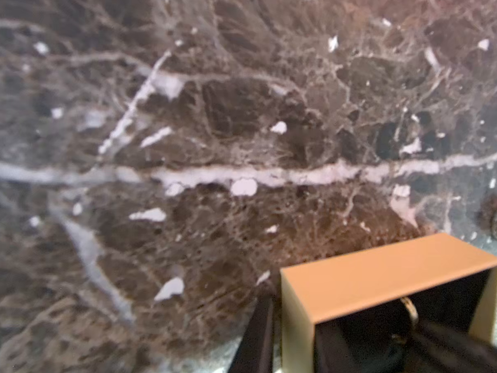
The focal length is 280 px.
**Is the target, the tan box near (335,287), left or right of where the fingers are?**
Compared with the jaws, the tan box near (335,287) is off to the right.

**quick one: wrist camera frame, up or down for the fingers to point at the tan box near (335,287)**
Aiming the end effector at the tan box near (335,287) requires, in the camera image, a move up.

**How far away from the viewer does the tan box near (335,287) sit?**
The tan box near (335,287) is at a depth of 0.086 meters.

